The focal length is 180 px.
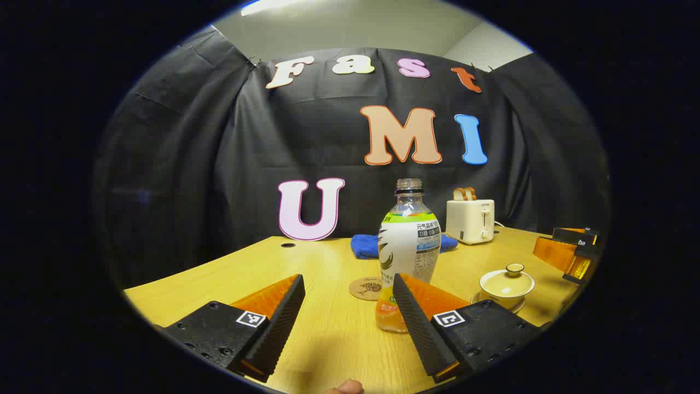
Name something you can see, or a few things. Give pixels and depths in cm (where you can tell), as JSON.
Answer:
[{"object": "water bottle", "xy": [409, 240]}, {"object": "wooden worktop", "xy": [327, 262], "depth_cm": 42.5}, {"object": "teacup", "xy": [507, 284]}, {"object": "round coaster", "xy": [366, 287], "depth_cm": 28.0}]

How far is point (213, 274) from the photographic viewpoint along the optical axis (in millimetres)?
278

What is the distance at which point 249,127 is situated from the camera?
0.698 metres

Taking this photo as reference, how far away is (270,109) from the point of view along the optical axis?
70.9cm

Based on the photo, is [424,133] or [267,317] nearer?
[267,317]

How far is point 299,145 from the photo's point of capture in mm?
713

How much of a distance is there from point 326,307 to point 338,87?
959mm

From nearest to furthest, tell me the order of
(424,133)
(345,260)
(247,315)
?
1. (247,315)
2. (345,260)
3. (424,133)

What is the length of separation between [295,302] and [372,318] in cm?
15.2

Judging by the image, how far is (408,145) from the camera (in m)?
0.678

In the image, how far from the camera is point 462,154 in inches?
26.56

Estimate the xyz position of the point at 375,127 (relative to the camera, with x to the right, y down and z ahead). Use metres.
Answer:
(0.111, -0.357, 0.681)

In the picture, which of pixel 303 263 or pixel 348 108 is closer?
pixel 303 263

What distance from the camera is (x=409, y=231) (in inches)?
5.73

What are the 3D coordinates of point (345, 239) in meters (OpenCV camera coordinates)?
(-0.016, 0.175, 0.693)

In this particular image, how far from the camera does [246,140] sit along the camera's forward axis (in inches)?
27.24

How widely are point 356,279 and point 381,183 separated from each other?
1.557 ft

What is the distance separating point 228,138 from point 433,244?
3.163 feet
